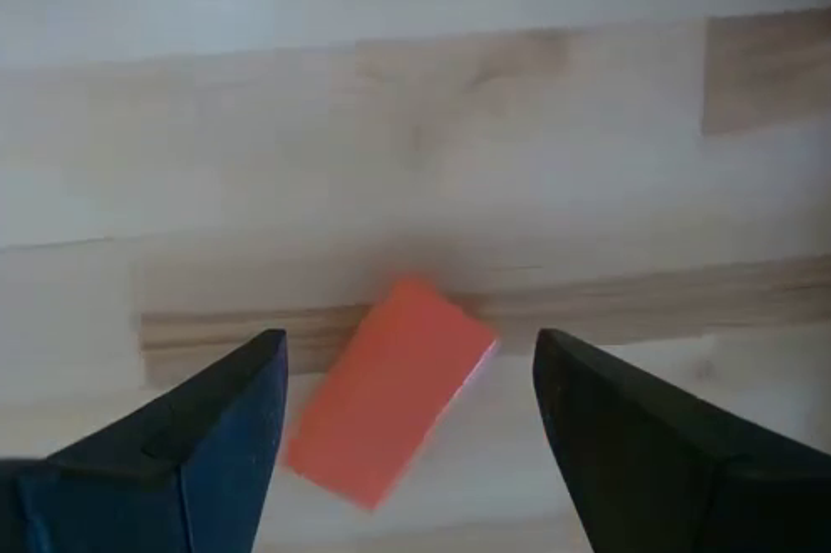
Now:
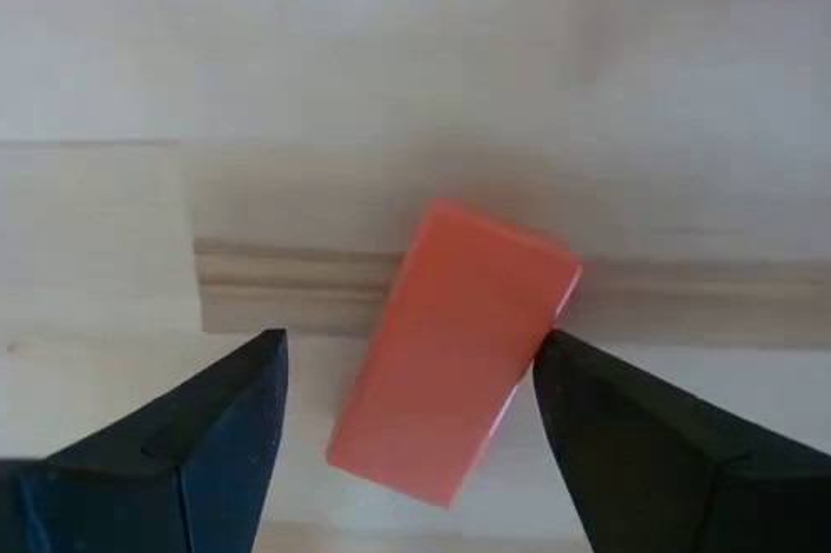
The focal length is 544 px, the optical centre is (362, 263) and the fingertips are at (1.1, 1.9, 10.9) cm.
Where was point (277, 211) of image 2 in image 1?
[209, 285]
